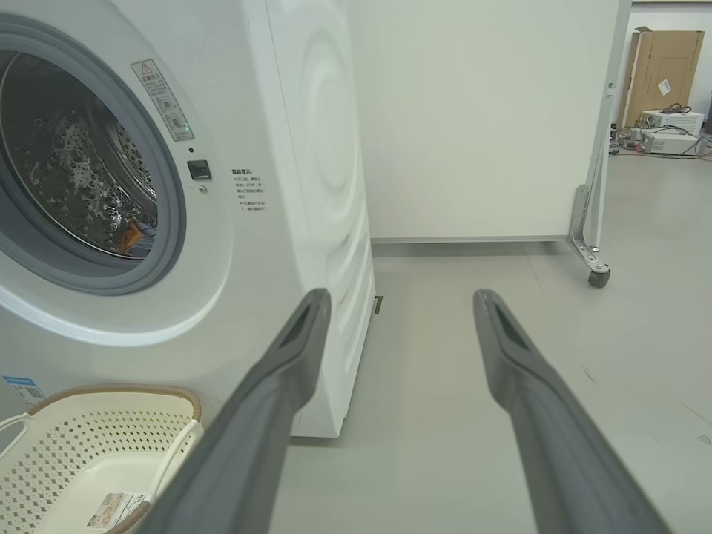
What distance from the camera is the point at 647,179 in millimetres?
1472

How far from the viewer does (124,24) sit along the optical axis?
318 mm

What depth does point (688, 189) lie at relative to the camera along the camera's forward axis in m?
1.342

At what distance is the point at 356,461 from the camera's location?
551mm

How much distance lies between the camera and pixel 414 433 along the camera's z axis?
57.9 centimetres

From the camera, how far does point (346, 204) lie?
23.77 inches

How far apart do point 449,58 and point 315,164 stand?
21.31 inches

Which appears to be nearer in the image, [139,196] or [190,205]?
[190,205]

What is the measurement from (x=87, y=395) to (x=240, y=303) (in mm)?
320

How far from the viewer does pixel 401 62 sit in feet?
2.671

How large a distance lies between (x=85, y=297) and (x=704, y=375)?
3.272ft

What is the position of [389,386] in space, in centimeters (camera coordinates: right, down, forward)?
(6.1, 21.7, 67.0)

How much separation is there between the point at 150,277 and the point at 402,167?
2.166 feet

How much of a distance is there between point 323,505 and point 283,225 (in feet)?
1.271

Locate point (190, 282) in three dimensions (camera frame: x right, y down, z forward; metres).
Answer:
(-0.199, 0.018, 0.461)

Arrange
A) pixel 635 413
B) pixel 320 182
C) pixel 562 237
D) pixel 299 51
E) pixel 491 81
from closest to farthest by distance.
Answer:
pixel 299 51
pixel 320 182
pixel 635 413
pixel 491 81
pixel 562 237

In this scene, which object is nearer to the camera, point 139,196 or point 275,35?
point 275,35

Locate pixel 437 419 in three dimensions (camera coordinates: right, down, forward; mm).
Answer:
(135, 252, 598)

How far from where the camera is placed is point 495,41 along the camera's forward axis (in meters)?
0.757

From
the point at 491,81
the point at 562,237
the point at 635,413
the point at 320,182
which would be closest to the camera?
the point at 320,182

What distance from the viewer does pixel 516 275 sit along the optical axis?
94.0 cm

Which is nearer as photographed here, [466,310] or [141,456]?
[141,456]

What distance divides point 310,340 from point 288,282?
0.333 meters
